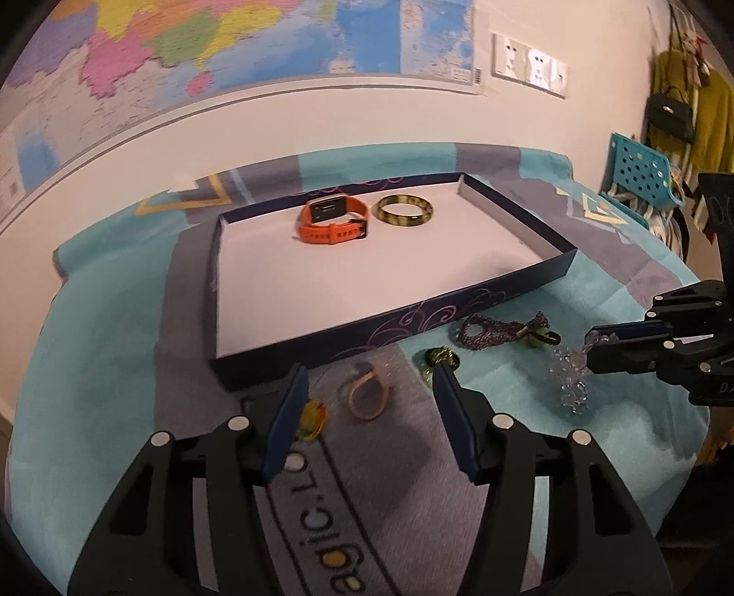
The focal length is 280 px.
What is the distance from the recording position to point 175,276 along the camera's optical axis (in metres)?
0.227

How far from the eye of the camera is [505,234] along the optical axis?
273mm

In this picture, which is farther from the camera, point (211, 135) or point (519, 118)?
point (519, 118)

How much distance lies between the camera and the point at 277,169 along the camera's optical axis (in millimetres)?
334

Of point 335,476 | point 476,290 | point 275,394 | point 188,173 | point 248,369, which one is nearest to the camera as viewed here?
point 275,394

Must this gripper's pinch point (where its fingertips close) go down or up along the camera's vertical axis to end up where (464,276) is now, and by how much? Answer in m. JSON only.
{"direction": "up", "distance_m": 0.051}

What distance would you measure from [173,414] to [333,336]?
0.376 ft

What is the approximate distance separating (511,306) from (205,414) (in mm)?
224

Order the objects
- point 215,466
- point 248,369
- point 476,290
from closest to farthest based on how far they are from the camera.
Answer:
point 215,466 → point 248,369 → point 476,290

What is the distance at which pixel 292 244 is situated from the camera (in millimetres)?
254

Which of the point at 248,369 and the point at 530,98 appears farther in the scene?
the point at 530,98

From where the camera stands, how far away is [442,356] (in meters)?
0.158

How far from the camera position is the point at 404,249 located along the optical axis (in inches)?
9.77

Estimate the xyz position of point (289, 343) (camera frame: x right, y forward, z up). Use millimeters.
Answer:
(-41, 139, -24)

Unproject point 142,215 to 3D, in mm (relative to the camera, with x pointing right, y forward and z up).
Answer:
(-310, 281, 110)

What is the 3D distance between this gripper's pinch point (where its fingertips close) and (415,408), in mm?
39

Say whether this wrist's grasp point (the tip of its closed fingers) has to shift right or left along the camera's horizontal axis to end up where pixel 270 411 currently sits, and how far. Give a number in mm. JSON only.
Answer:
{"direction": "left", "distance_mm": 32}

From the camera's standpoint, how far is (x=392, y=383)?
156 mm

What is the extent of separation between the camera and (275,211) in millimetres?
273

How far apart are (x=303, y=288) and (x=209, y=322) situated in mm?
79

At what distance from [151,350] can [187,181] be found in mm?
256

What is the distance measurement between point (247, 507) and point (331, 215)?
274mm

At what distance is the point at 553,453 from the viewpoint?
2.40 inches

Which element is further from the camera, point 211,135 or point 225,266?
point 211,135

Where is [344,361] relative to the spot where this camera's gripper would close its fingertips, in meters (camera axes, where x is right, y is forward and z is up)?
(-0.014, 0.035, -0.004)

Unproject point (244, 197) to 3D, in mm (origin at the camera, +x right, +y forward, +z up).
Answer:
(-169, 338, 133)

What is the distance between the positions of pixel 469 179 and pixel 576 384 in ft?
0.895
